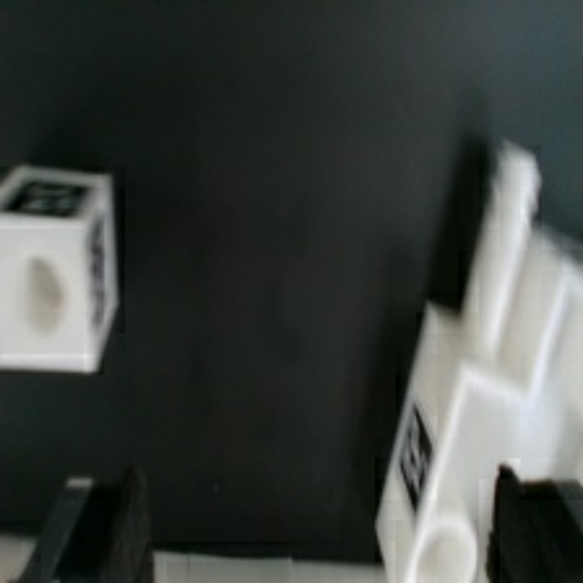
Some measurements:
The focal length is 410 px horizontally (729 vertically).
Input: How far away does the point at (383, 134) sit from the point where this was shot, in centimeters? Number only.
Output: 16
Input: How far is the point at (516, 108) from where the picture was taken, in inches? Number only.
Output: 7
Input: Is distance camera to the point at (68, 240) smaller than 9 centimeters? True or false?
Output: False
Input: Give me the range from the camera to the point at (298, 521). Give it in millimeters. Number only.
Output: 205
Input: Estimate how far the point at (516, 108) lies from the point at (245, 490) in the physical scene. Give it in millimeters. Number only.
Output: 152
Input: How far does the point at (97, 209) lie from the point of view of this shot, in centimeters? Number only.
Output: 14
